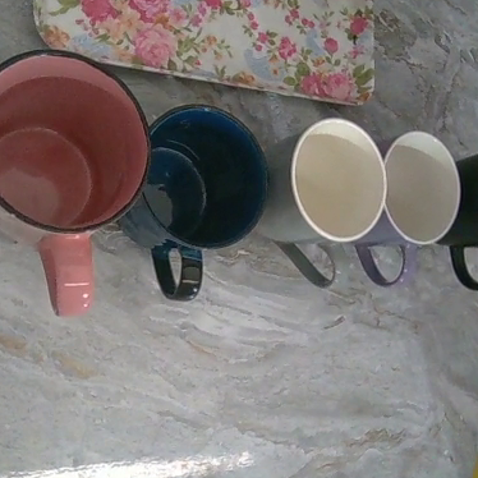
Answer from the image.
[request] Starting from the middle of the photo, should the arm slide right or left to avoid the white mug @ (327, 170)?
[reply] left
[request] If only the right half of the picture were blacked out, would the white mug be mostly blacked out too?
[reply] yes
